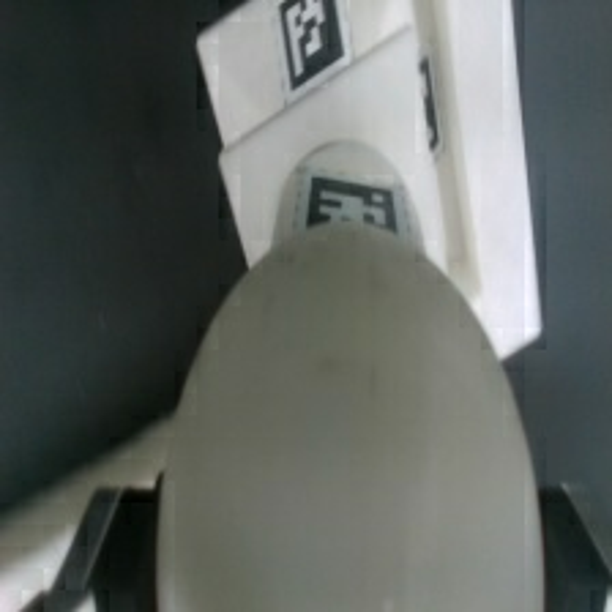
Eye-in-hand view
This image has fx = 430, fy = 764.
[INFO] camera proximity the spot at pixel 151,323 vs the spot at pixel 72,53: spot at pixel 72,53
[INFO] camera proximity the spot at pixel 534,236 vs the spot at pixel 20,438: spot at pixel 534,236
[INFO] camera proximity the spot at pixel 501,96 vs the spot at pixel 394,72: spot at pixel 394,72
